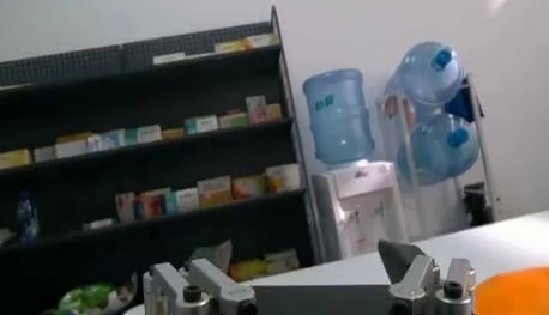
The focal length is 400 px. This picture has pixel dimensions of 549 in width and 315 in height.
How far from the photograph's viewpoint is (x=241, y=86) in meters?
1.889

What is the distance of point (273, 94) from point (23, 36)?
3.843 feet

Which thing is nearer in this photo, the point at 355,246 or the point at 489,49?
the point at 355,246

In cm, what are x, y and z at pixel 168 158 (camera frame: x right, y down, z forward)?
(-49.7, 0.6, 187.7)

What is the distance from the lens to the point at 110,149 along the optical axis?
1654 mm

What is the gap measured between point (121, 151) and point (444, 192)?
1.576m

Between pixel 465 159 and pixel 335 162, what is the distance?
0.539 metres

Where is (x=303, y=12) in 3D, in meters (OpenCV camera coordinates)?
(0.147, -0.716, 1.937)

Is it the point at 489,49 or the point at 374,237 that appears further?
the point at 489,49

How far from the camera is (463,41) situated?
6.631 feet

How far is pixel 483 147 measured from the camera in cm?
168.3

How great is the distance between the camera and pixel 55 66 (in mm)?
1837

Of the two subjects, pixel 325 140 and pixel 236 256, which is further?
pixel 236 256

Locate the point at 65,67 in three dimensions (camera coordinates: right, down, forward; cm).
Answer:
(-96.1, -41.3, 184.0)

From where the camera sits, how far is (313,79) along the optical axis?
1.687 m

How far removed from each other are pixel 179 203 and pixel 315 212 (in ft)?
2.060

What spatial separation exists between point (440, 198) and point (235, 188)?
3.493 ft

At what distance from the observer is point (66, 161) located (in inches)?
64.39

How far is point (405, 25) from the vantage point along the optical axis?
1987 millimetres

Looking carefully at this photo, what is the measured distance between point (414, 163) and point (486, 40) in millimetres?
886

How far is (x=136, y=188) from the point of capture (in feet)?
6.131
